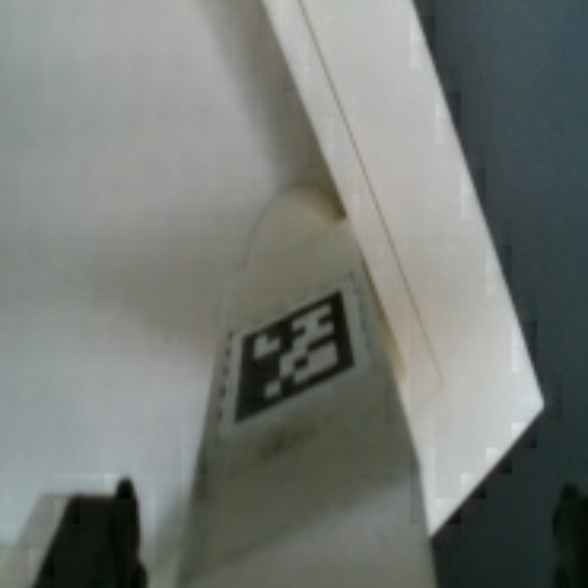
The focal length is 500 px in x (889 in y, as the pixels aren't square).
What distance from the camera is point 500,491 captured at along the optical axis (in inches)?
6.62

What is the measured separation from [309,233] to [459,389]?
0.145 ft

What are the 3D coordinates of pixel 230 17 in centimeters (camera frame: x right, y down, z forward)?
(-1.7, -4.2, 13.5)

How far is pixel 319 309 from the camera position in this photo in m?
0.098

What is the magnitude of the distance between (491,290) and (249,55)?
2.85 inches

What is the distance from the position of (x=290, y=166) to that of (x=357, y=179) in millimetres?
31

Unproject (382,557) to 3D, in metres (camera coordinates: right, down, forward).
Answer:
(0.011, 0.019, 0.064)

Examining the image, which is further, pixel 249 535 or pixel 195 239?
pixel 195 239

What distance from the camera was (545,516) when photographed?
0.171 meters

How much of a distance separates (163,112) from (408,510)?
0.332ft

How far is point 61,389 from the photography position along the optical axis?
0.154 meters

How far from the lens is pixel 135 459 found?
159 mm

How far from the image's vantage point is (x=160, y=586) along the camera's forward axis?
0.155 metres

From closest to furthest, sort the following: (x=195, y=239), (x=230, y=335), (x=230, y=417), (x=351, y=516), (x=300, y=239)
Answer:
(x=351, y=516), (x=230, y=417), (x=230, y=335), (x=300, y=239), (x=195, y=239)

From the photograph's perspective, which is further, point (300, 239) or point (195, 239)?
point (195, 239)

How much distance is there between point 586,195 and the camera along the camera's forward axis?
0.149m

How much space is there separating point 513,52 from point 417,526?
0.105 metres

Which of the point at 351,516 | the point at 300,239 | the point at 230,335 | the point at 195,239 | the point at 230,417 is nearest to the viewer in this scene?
the point at 351,516

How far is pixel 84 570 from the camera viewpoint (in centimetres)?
7.2

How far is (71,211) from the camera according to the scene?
14.4 cm

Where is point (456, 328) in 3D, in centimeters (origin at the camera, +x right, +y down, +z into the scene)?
(4.1, 0.5, 12.4)

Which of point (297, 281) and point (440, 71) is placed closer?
point (297, 281)
